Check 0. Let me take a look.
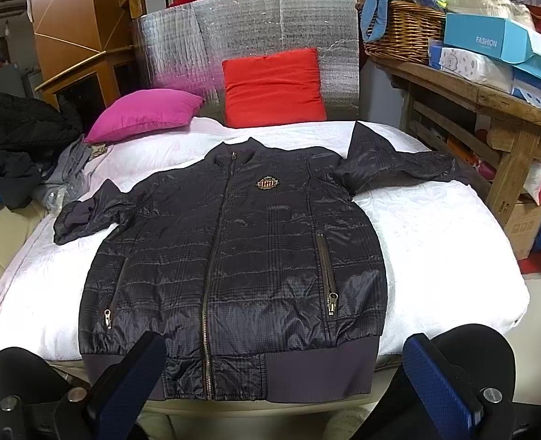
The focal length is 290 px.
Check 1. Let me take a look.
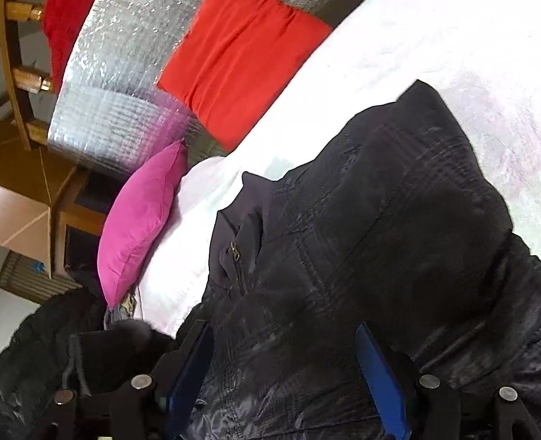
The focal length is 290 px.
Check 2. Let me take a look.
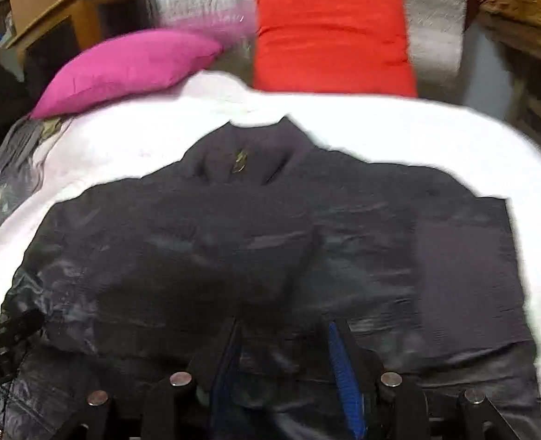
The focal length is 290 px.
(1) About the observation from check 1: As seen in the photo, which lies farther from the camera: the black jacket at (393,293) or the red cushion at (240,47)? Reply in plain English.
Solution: The red cushion sits farther back.
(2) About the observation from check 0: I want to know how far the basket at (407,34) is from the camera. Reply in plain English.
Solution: Close to 69.9 cm.
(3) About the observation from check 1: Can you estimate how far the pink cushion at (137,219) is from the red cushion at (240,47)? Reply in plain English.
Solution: Estimated: 46.1 cm.
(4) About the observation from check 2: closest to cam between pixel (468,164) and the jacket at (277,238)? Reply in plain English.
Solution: The closer one is the jacket at (277,238).
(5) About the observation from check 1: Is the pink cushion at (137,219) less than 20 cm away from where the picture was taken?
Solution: No.
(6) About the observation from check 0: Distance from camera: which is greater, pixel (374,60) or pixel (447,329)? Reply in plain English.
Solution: Pixel (374,60) is the farther one.
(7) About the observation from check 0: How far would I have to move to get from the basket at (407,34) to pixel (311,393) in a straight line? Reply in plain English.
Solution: Looks like 99.7 cm.
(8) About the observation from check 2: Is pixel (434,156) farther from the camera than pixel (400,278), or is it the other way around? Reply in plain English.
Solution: The more distant is pixel (434,156).
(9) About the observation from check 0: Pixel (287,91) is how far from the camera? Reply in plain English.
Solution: About 107.3 cm from the camera.
